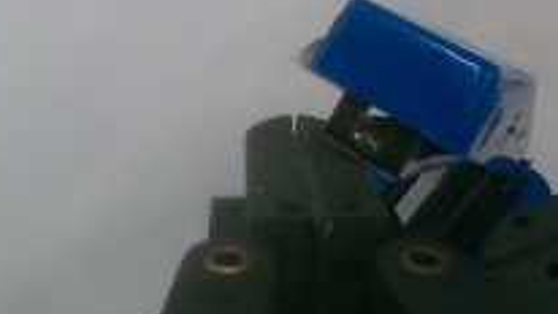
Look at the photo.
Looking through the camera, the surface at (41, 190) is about 0.180 metres away.
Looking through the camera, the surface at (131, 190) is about 0.184 metres away.
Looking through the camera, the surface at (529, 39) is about 0.271 metres away.
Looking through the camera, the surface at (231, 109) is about 0.215 metres away.
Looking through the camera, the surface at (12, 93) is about 0.207 metres away.
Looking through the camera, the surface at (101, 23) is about 0.243 metres away.
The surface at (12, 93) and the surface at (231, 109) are 0.080 metres apart.
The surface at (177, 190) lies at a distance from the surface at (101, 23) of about 0.098 metres.
